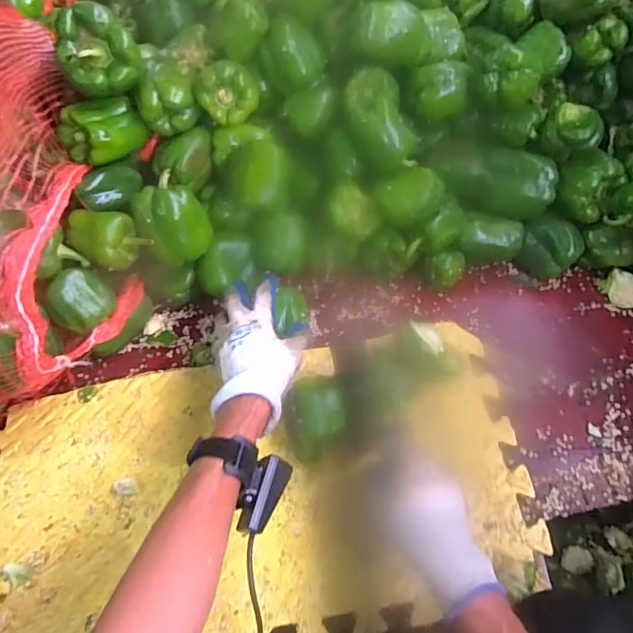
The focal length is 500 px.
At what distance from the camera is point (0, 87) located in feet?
1.760

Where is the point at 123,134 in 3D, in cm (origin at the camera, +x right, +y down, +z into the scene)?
(-22.1, -20.9, 58.0)

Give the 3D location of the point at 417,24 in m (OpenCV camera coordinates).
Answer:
(0.113, -0.326, 0.563)

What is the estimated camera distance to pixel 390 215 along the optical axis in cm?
59.5

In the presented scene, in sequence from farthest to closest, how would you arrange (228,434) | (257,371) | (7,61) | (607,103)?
(607,103) → (7,61) → (257,371) → (228,434)

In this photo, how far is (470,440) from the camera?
21.61 inches

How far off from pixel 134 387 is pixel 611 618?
25.59 inches

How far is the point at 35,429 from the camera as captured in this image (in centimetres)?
57.7

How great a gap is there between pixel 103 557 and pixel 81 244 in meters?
0.339

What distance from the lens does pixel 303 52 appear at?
23.62 inches

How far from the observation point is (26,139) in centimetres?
54.4

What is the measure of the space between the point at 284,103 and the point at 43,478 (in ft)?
1.714

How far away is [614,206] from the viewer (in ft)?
2.019

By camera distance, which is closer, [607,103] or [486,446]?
[486,446]

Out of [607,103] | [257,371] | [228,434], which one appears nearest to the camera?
[228,434]

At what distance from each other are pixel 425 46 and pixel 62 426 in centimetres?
60.3

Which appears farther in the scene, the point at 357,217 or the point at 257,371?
the point at 357,217

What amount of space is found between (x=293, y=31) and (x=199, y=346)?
396 mm

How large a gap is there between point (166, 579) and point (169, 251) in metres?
0.362

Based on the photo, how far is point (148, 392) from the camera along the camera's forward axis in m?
0.597

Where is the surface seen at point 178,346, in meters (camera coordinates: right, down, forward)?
(-0.177, 0.039, 0.642)

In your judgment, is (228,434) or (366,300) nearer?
(228,434)

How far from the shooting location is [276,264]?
2.126 ft
